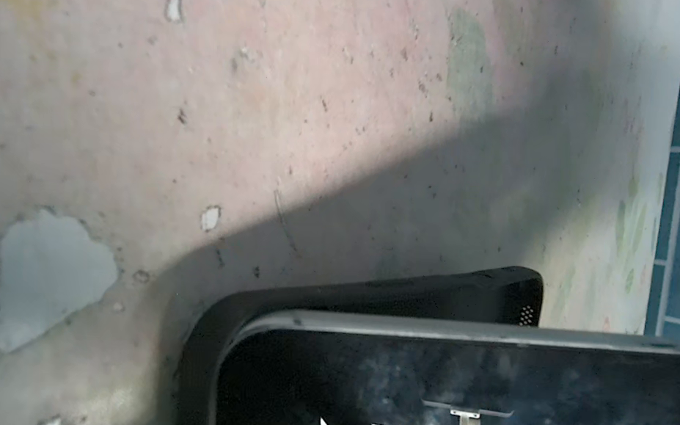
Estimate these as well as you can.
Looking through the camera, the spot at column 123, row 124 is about 7.7 cm away.
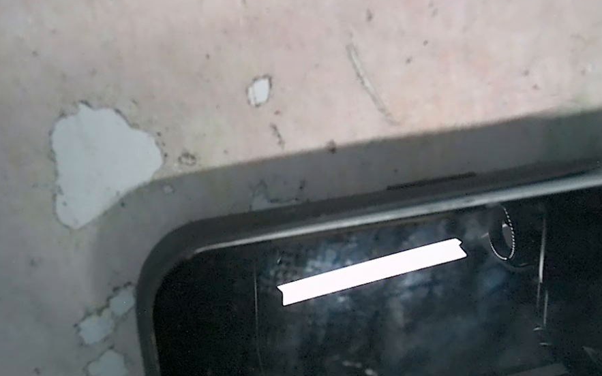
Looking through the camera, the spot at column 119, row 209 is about 7.9 cm away.
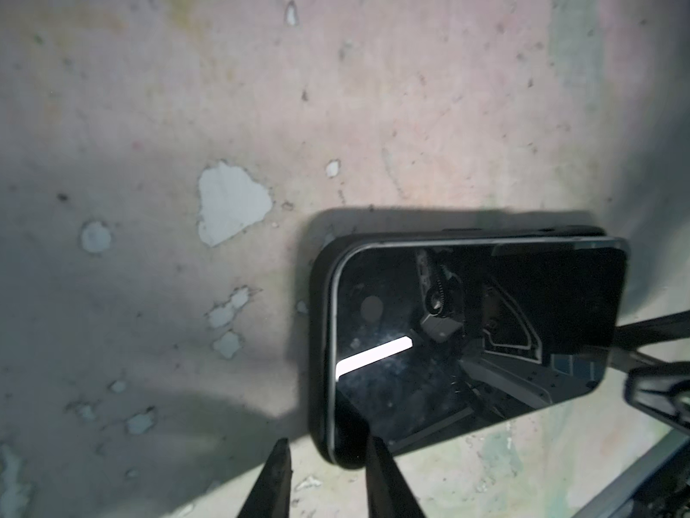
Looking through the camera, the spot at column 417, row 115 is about 9.8 cm away.
